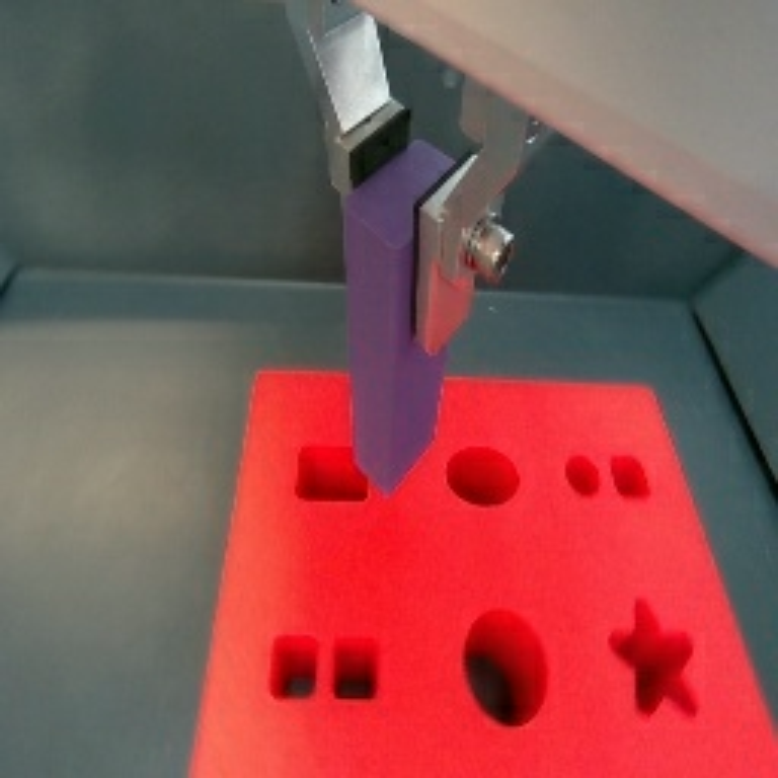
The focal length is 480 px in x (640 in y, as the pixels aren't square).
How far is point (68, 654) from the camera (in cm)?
23.2
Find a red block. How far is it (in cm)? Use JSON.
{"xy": [545, 594], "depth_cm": 21.1}
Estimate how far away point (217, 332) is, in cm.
34.0
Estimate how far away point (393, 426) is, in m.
0.169
